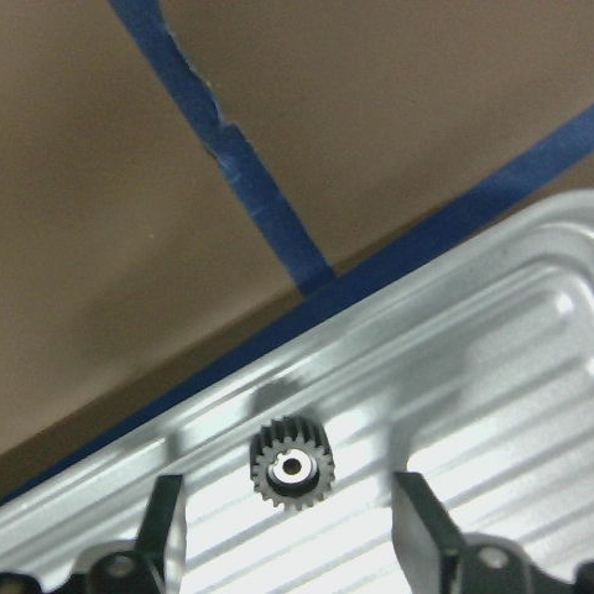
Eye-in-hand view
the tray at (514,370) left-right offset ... 5.8 cm right.
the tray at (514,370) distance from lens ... 14.9 cm.
